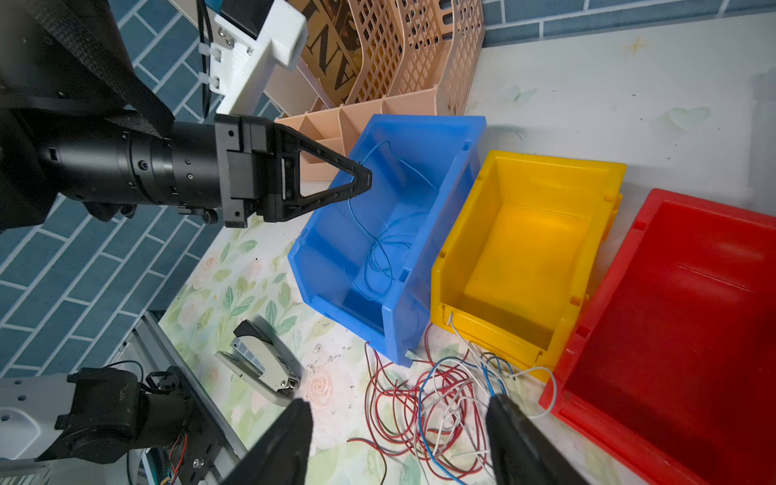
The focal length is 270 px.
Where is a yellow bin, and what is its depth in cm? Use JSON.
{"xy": [553, 161], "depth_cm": 25.9}
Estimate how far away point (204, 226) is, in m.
0.639
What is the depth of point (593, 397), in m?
0.234
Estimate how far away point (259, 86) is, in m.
0.186
